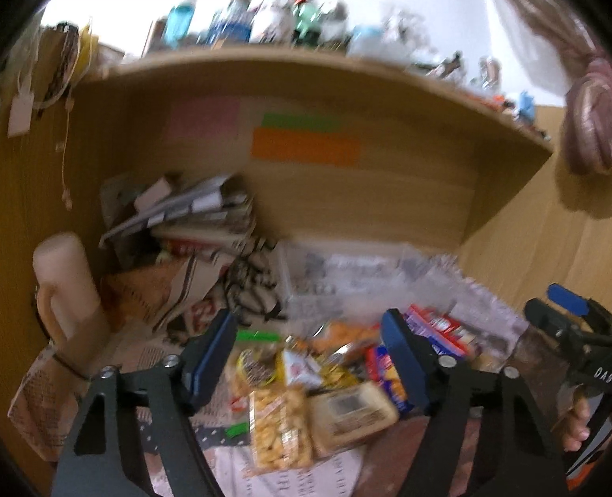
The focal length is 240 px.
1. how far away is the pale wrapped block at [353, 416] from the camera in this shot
16.1 centimeters, roughly.
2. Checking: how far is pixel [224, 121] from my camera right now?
It's 38.6 centimeters away.
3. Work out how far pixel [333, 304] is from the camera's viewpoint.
The camera is 28.2 centimeters from pixel [333, 304].
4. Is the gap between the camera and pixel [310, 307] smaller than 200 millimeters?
No.
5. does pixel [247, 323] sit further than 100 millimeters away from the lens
Yes.
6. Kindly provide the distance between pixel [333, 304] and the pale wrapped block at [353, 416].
They're about 14.1 centimeters apart.
